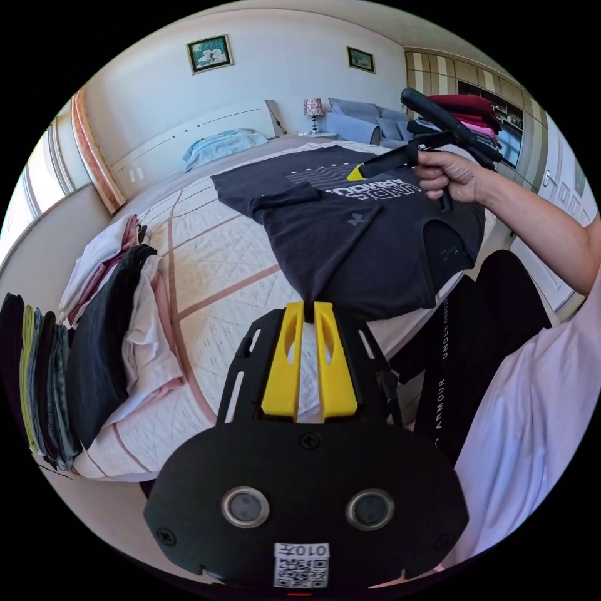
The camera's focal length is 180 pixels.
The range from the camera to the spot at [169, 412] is 14 cm.
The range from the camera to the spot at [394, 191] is 33 cm.
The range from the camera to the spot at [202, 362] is 17 cm.
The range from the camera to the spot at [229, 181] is 50 cm.
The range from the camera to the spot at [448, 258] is 25 cm.
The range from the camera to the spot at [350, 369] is 8 cm.
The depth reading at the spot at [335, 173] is 41 cm.
